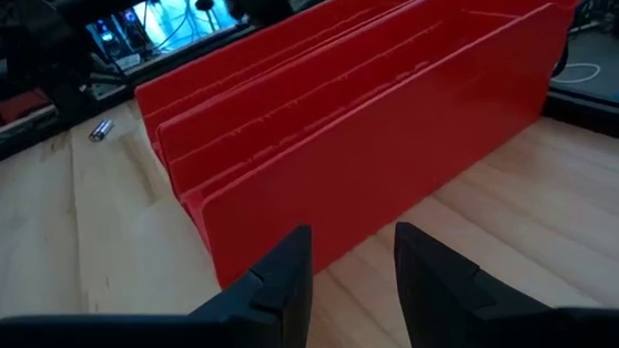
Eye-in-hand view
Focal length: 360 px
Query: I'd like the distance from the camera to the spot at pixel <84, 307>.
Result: around 26.9 centimetres
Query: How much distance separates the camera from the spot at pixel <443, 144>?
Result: around 24.8 centimetres
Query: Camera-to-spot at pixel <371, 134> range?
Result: around 20.6 centimetres
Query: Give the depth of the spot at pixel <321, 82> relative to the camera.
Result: around 28.3 centimetres
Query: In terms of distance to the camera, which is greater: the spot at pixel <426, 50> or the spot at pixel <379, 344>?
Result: the spot at pixel <426, 50>
